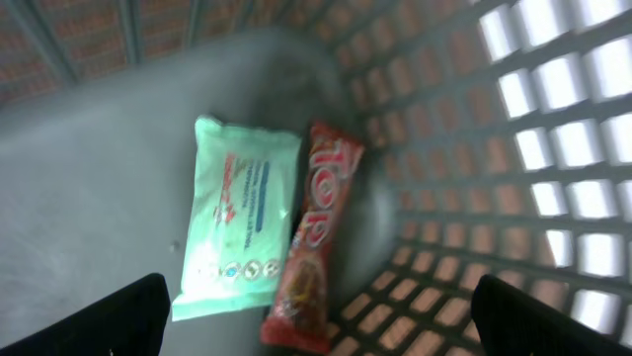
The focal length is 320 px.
Question: can u tell if the mint-green packet at 240,225 is left or right of gripper
Answer: left

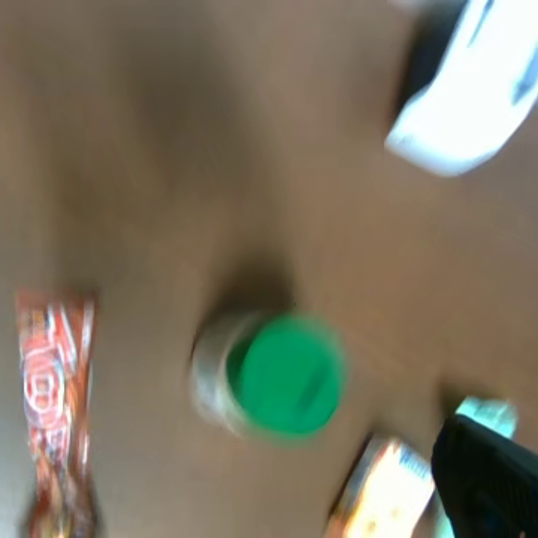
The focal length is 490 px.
Question: can u tell if the green lid at 287,365 is left or right of gripper
Answer: right

